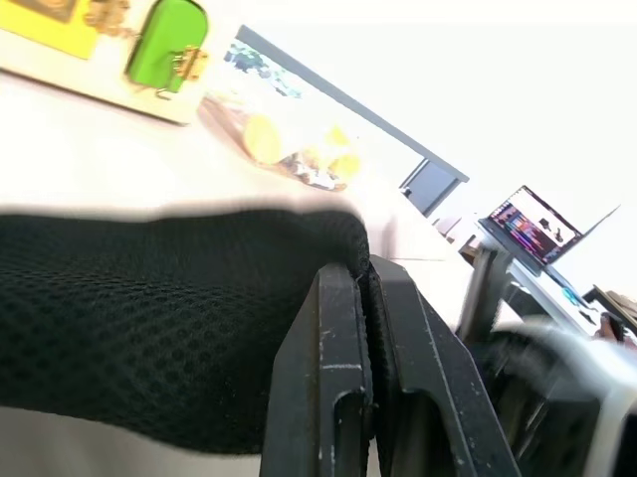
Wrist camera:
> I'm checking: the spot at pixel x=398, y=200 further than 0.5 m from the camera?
Yes.
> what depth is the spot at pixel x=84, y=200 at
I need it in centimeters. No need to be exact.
Around 21 cm.
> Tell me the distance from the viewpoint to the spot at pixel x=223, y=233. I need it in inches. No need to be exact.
Around 4 in.
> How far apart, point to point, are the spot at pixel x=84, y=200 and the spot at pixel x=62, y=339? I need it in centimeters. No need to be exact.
Around 15 cm.
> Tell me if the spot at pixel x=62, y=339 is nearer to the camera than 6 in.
Yes.
